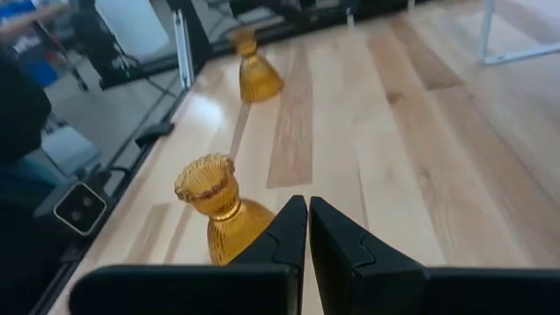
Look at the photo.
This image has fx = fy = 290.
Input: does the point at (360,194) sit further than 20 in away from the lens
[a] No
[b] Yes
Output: [a]
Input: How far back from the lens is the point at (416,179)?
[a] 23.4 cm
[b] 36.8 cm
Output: [a]
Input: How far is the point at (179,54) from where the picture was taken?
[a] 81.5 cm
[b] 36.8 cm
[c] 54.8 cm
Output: [c]
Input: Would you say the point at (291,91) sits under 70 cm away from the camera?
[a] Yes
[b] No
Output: [a]
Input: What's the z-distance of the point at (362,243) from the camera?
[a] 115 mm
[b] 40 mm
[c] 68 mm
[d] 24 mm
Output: [c]
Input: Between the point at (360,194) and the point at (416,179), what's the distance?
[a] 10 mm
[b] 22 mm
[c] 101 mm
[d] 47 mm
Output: [d]
